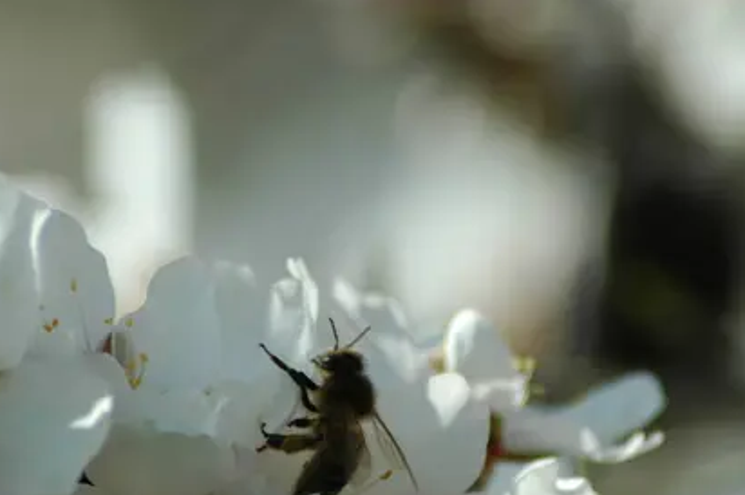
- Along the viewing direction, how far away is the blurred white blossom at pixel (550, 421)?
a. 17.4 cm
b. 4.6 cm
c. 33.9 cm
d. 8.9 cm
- a
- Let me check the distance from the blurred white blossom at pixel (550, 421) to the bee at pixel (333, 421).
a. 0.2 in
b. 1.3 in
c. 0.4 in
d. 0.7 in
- b
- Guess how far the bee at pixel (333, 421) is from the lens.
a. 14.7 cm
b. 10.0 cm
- a
